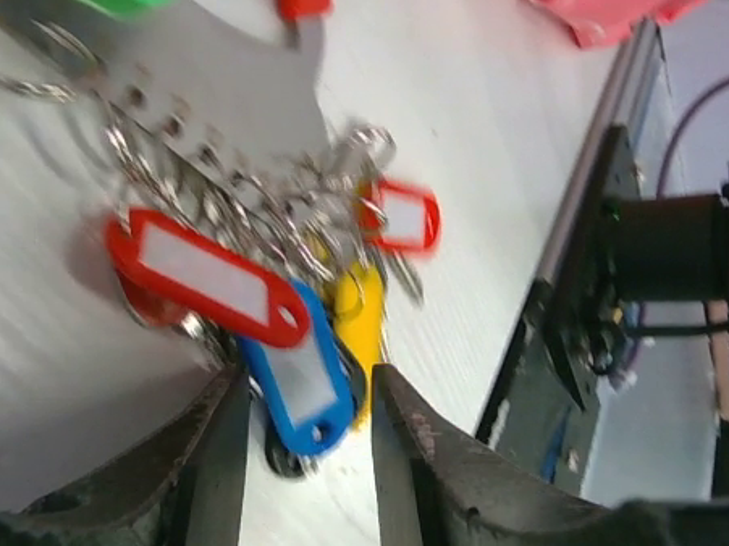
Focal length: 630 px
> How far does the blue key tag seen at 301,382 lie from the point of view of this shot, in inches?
The blue key tag seen at 301,382 sits about 6.1 in away.
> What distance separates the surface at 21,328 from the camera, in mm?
It's roughly 107 mm from the lens.
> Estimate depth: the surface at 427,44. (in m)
Its depth is about 0.237 m.
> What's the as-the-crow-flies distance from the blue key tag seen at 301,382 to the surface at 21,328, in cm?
About 6.9 cm.
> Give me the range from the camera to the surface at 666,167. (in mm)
Roughly 617 mm.
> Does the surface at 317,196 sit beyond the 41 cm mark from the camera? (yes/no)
No
